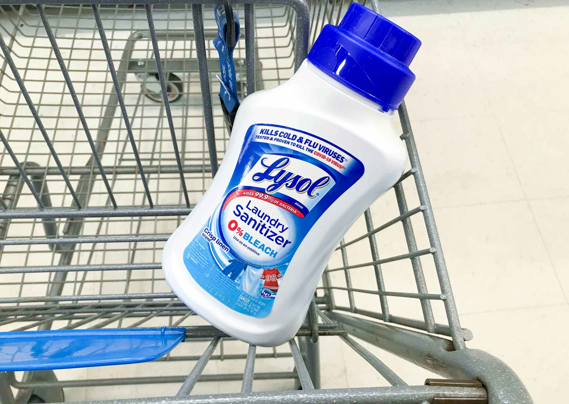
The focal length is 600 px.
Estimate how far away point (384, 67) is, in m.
0.40
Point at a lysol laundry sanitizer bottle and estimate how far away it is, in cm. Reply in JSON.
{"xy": [296, 183], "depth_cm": 43.4}
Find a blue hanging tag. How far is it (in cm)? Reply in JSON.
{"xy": [227, 62], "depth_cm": 44.0}
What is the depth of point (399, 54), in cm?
40.7
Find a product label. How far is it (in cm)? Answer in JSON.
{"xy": [267, 214], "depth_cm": 44.1}
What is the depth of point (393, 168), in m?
0.43
